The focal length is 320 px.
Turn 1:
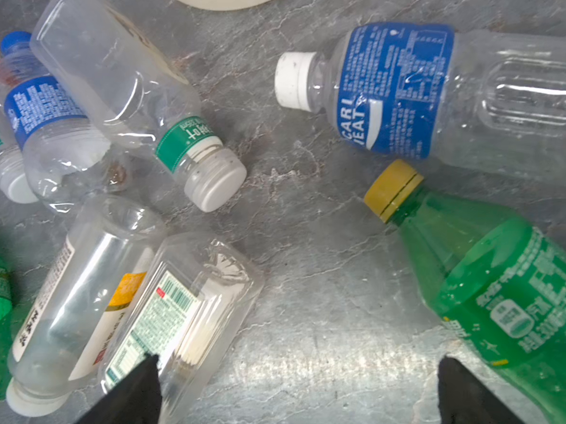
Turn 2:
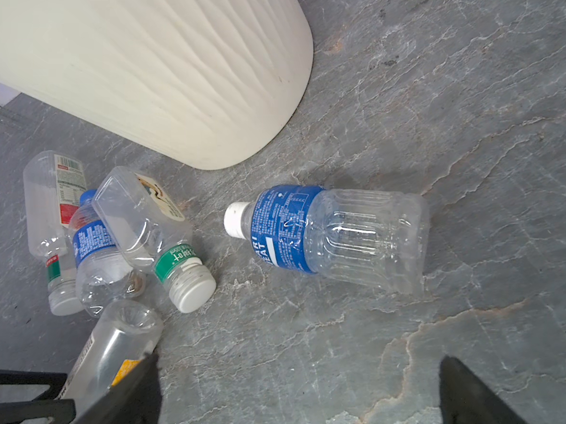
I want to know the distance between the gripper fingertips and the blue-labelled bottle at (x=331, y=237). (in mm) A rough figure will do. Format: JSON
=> {"estimate_mm": 125}
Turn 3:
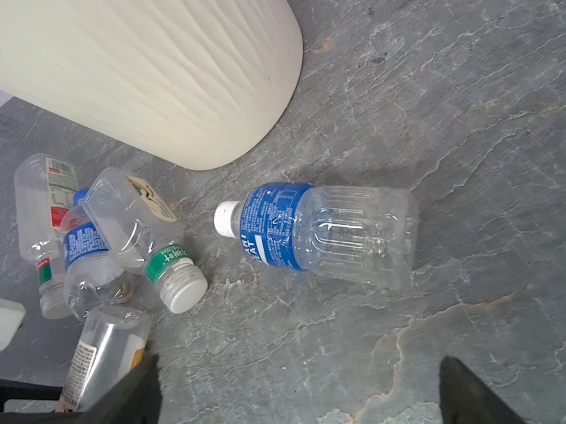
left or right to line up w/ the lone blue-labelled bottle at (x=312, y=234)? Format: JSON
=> {"estimate": "right"}
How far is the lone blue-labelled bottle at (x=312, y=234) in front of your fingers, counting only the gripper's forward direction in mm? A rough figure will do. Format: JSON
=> {"estimate_mm": 120}
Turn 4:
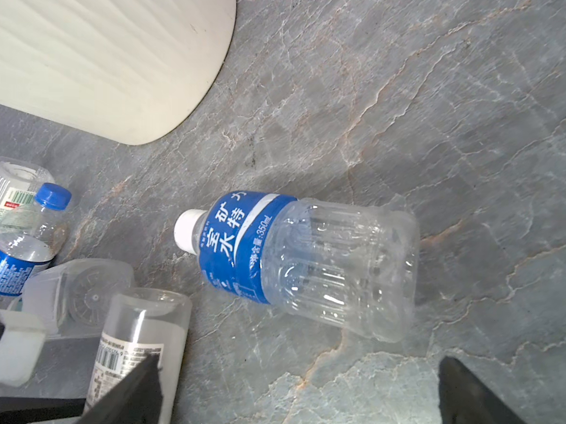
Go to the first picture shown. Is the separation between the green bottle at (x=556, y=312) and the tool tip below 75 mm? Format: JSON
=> {"estimate": false}
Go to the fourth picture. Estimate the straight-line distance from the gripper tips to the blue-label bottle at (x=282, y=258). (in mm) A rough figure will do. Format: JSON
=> {"estimate_mm": 82}
